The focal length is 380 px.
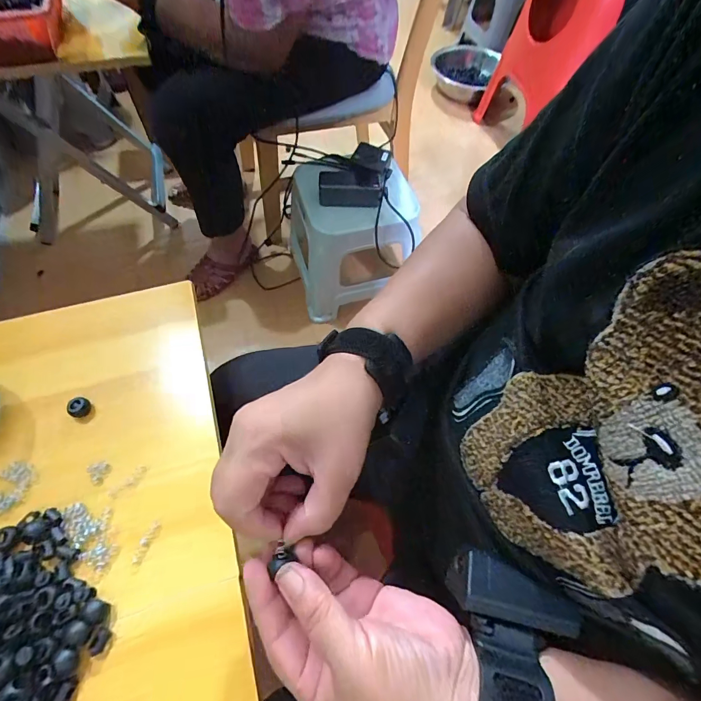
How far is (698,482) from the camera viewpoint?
0.160m

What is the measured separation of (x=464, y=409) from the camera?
284 millimetres

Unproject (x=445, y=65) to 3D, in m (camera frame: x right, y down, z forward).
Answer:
(0.356, -1.069, 1.434)

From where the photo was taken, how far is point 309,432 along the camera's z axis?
0.684ft

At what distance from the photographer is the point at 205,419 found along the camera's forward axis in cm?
34.5

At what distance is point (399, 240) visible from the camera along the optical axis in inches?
33.01

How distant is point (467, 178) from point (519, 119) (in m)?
0.352

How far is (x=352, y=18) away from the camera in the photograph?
0.662 metres

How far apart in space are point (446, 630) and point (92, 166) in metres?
1.213

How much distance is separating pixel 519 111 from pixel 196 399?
5.587 feet

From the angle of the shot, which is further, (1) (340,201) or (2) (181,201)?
(2) (181,201)

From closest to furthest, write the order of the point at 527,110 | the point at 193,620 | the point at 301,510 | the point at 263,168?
the point at 301,510
the point at 193,620
the point at 263,168
the point at 527,110

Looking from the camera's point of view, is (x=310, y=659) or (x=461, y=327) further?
(x=461, y=327)

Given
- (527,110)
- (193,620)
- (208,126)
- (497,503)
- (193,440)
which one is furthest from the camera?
(527,110)

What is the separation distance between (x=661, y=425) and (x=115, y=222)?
1.311 m

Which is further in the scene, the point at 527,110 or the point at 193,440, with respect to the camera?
the point at 527,110

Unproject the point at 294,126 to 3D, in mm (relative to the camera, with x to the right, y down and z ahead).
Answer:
(-126, -502, 857)

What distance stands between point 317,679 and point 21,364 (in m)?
0.385

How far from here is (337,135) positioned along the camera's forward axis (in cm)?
94.2

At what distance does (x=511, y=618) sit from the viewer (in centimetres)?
21.0

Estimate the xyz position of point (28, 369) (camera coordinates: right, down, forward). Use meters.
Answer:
(-0.314, 0.018, 0.373)

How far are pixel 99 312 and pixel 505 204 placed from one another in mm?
401

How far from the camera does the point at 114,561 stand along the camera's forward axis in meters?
0.290
